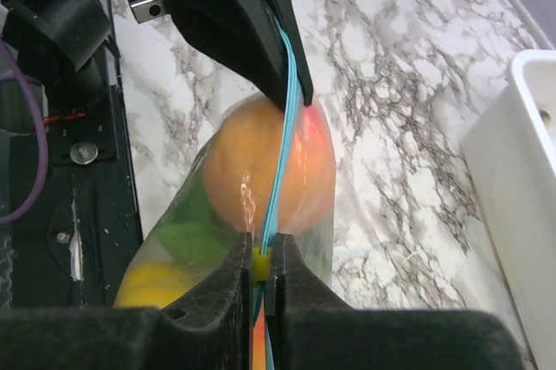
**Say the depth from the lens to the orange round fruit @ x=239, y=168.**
173 mm

